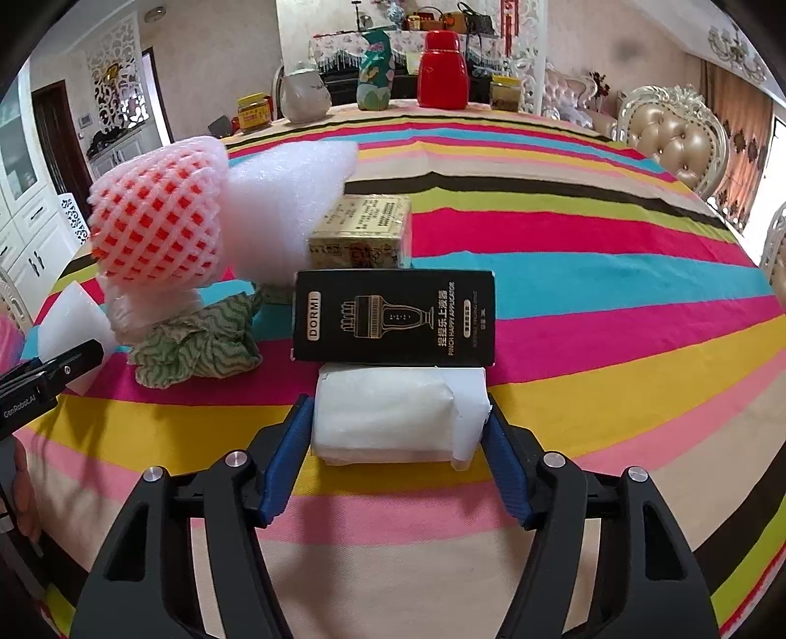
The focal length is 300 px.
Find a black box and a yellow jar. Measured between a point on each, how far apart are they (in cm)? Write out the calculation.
Black box: pixel (356, 316), depth ≈ 12.1 cm
Yellow jar: pixel (252, 107), depth ≈ 57.2 cm
Offset across the image ≈ 66.5 cm
Depth offset = 57.2 − 12.1 = 45.1 cm
Total distance = √(offset across the image² + depth offset²) = √(66.5² + 45.1²) = 80.4 cm
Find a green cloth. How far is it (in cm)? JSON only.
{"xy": [209, 342], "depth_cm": 13.0}
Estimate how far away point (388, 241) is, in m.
0.145
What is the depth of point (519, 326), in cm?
16.7
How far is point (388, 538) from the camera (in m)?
0.099
